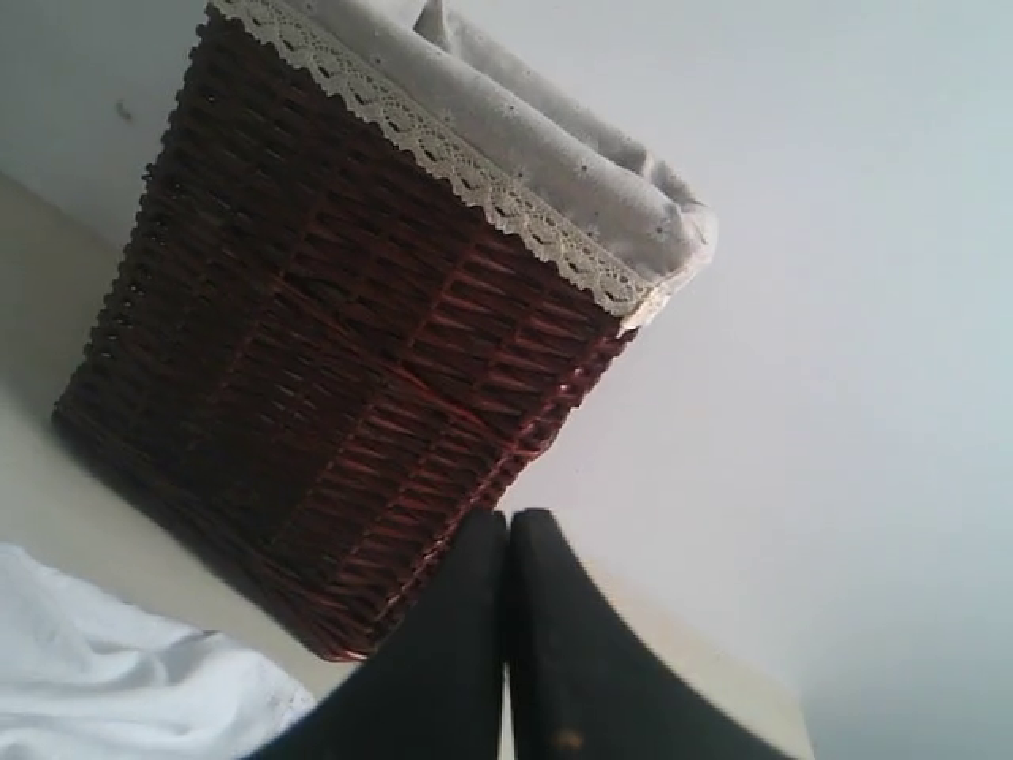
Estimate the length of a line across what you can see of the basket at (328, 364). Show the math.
Real span ≈ 28.0 cm
Edges: (142, 200), (507, 486)
Apparent span = √((507 − 142)² + (486 − 200)²) = 464 px
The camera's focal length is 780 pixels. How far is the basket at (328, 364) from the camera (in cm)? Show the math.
Distance = focal length × real span / apparent span = 780 × 28.0 / 464 = 47.1 cm
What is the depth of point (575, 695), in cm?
7.0
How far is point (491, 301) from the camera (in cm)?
42.4
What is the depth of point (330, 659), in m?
0.52
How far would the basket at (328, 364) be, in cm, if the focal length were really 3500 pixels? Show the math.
Distance = focal length × real span / apparent span = 3500 × 28.0 / 464 = 211.2 cm
